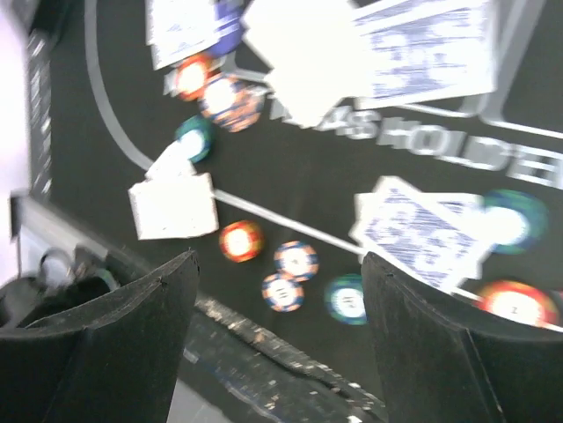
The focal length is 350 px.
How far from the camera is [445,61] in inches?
9.61

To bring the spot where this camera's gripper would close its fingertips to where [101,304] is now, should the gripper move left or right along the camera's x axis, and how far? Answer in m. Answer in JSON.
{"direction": "left", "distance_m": 0.045}

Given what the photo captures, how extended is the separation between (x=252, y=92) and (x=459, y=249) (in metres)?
0.229

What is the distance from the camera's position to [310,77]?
0.298 metres

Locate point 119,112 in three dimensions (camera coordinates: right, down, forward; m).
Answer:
(-0.209, -0.132, 0.440)

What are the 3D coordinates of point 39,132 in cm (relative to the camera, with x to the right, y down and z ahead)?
(-39.4, -13.4, 55.4)

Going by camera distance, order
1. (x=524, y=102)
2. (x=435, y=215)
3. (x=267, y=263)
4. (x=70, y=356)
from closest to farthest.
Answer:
(x=70, y=356) → (x=524, y=102) → (x=435, y=215) → (x=267, y=263)

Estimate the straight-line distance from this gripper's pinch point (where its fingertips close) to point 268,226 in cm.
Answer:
20.3

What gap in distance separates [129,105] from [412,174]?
0.348m

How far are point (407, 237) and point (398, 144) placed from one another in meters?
0.075

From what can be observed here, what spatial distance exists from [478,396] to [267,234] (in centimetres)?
29.7

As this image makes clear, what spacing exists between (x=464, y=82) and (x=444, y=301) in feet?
0.681

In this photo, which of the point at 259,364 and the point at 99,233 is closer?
the point at 259,364

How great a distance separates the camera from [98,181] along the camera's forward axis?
0.493m

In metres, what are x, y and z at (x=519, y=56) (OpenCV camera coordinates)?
(0.155, -0.103, 0.222)

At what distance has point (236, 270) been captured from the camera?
38.6cm

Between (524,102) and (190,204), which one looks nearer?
(524,102)

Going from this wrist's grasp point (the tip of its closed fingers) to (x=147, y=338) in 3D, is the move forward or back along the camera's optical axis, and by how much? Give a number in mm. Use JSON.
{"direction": "back", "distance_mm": 55}

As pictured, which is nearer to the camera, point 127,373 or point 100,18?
point 127,373

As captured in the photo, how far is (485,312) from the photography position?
8.6 cm

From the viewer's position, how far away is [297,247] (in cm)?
33.5

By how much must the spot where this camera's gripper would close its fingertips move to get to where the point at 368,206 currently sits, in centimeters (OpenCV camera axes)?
(7.5, -2.7, 14.4)

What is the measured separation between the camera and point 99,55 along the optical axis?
1.440ft

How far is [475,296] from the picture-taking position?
26.0 cm

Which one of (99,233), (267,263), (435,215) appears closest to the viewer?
(435,215)

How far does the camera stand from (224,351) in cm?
42.8

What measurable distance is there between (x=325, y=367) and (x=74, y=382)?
328 mm
